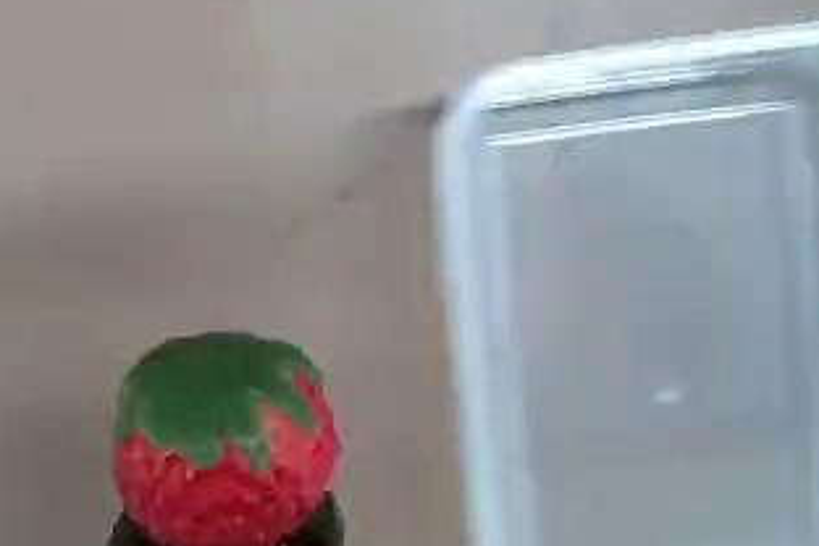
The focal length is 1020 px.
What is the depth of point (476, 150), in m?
0.29
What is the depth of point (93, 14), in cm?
28.9
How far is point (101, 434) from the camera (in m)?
0.30
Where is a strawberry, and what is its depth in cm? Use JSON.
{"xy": [224, 460], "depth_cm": 13.3}
